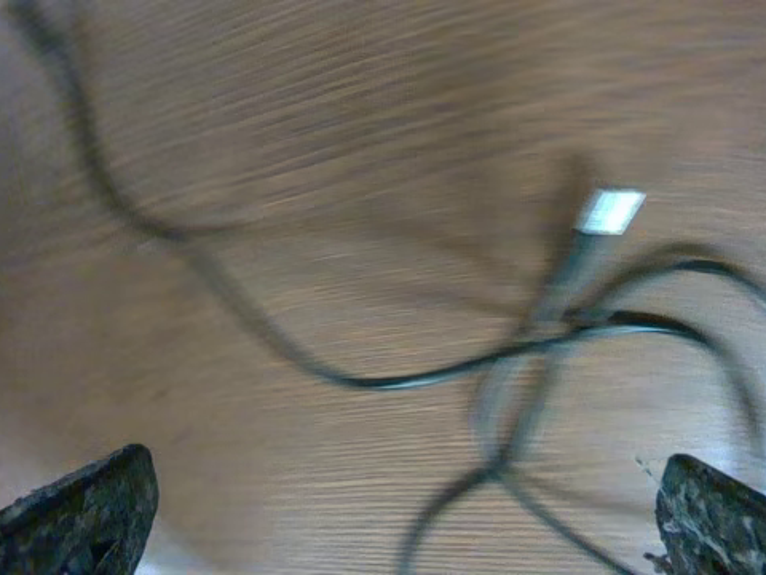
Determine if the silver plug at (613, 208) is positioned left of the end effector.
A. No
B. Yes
A
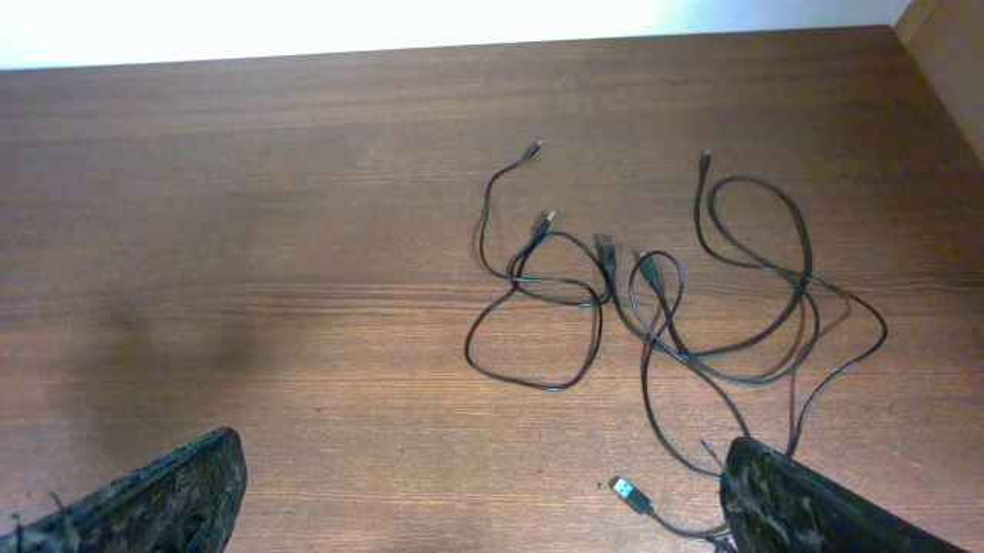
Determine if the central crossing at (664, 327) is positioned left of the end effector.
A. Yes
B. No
B
